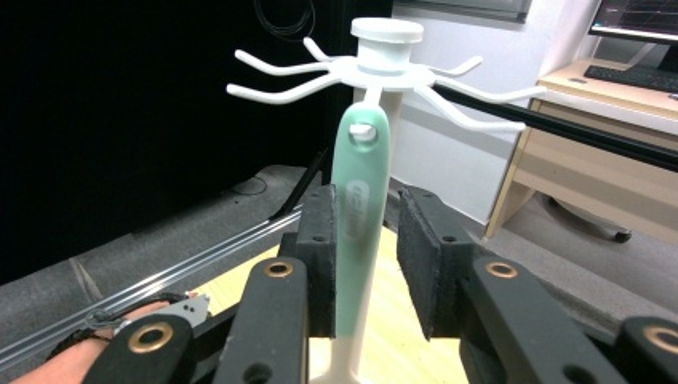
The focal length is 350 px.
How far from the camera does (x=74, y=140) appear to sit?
109.0 cm

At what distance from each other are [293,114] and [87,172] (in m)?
0.880

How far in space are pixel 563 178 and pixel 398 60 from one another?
1437 mm

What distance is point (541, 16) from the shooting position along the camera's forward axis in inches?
44.78

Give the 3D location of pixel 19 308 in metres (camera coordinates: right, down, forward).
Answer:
(-1.101, 0.403, 1.196)

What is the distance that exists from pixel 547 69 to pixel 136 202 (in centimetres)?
162.0

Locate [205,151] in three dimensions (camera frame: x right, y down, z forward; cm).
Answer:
(-55.5, -16.9, 144.9)

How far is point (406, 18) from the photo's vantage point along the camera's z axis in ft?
4.887

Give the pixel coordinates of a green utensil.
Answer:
(360, 216)

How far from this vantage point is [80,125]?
1081 mm

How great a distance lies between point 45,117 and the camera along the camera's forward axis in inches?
39.72

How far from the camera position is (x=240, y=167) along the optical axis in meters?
1.624

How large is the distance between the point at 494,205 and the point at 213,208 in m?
1.308

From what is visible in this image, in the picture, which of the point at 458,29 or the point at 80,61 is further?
the point at 458,29

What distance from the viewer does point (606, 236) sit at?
5.492 ft

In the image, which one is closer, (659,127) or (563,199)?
(659,127)

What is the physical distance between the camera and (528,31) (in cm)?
118.1

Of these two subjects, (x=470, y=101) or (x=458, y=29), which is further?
(x=458, y=29)
